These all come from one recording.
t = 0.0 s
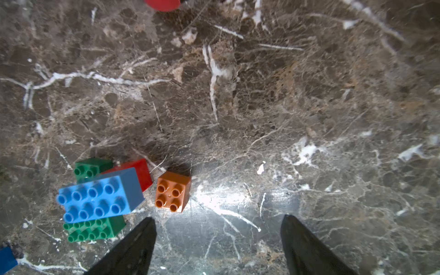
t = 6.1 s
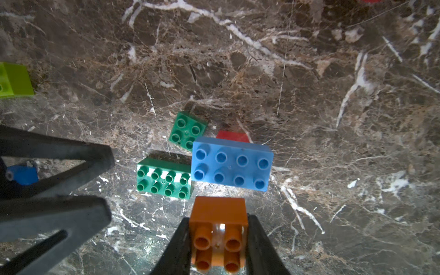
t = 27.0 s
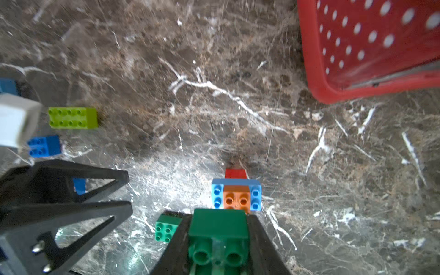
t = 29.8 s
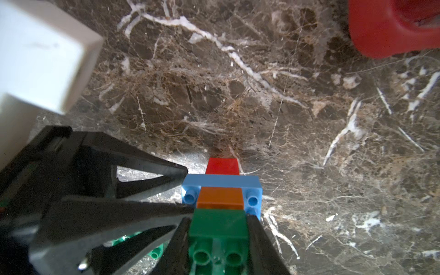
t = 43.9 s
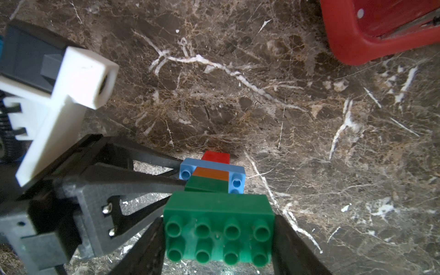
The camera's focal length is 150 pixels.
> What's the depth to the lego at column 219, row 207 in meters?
0.091 m
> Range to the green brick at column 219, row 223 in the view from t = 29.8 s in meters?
0.087 m
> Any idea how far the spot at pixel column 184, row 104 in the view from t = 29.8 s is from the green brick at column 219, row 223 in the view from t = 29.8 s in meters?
0.115 m
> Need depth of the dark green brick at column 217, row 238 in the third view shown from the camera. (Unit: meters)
0.079 m
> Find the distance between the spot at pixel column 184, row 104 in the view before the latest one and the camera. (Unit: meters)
0.164 m
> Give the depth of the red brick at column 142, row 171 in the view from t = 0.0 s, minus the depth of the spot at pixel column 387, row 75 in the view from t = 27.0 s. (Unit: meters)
0.049 m
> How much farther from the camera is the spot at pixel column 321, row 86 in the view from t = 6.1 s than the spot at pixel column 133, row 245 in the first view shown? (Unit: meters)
0.091 m
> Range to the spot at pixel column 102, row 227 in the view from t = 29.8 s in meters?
0.074 m
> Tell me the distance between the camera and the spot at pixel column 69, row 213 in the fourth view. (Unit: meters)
0.071 m
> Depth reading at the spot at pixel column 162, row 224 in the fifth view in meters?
0.083 m
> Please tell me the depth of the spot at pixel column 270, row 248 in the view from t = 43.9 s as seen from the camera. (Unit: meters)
0.088 m
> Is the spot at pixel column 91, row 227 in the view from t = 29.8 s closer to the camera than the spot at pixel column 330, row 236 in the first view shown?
Yes
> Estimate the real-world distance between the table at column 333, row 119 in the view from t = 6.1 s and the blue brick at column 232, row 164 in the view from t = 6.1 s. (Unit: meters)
0.126 m
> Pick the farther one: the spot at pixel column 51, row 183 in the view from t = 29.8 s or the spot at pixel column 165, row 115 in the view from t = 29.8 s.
The spot at pixel column 165, row 115 in the view from t = 29.8 s
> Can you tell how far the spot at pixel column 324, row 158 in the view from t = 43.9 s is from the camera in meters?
0.196 m
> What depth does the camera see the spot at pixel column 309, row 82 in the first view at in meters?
0.148 m
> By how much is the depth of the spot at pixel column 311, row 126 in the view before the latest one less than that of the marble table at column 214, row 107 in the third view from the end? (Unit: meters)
0.081 m
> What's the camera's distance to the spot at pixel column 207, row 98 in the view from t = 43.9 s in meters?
0.195 m
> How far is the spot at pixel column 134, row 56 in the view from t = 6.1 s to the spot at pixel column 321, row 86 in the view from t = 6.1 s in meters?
0.201 m
